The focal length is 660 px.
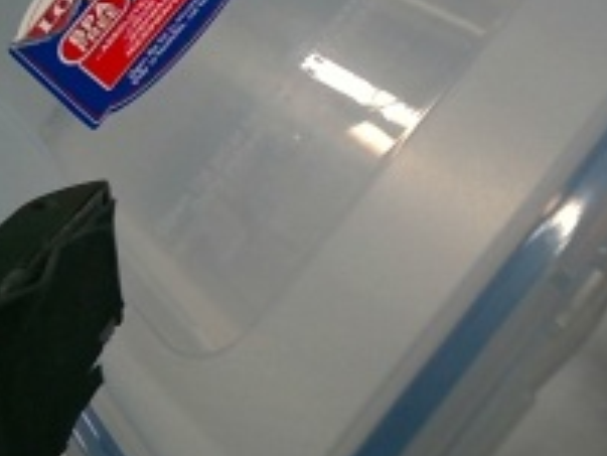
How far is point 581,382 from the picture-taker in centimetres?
14.0

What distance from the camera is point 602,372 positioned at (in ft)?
0.454

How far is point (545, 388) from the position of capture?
0.142 metres

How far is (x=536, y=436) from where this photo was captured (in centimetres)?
14.0
